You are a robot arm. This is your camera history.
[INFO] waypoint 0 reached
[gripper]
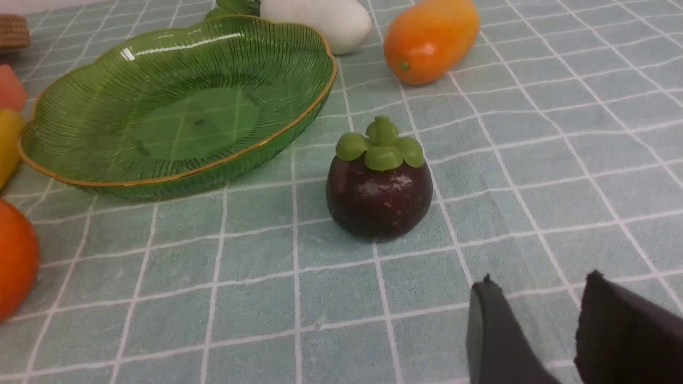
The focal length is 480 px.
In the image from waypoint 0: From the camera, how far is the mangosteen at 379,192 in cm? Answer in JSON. {"value_cm": 26.1}
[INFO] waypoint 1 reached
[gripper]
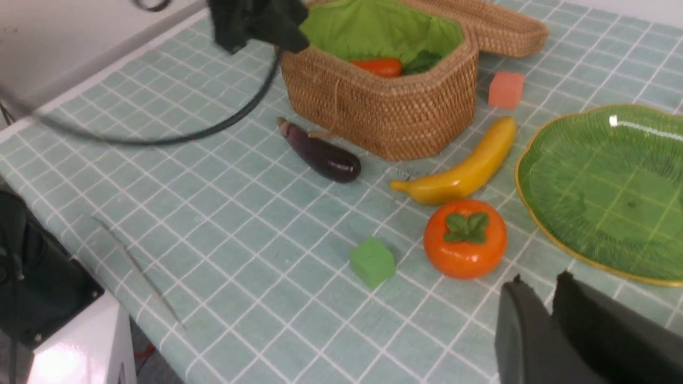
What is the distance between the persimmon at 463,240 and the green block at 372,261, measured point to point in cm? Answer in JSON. {"value_cm": 9.6}
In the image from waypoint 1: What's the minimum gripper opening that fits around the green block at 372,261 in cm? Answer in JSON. {"value_cm": 4.6}
